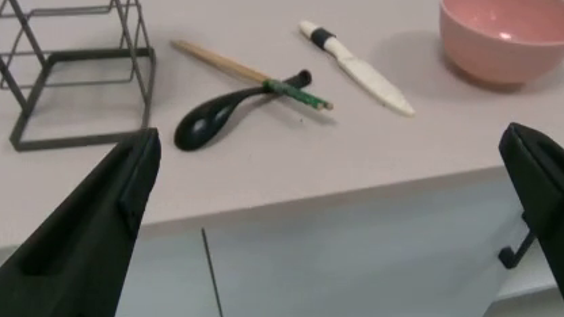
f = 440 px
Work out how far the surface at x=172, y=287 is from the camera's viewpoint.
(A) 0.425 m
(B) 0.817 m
A
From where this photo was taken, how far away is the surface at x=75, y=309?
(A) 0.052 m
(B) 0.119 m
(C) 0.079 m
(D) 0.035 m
C
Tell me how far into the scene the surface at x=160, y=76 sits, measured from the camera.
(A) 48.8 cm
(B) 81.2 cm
A
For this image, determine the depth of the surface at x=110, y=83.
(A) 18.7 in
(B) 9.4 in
A
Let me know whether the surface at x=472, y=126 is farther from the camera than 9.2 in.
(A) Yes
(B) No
A
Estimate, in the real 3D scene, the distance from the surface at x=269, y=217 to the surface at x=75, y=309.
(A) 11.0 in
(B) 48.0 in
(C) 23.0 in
A
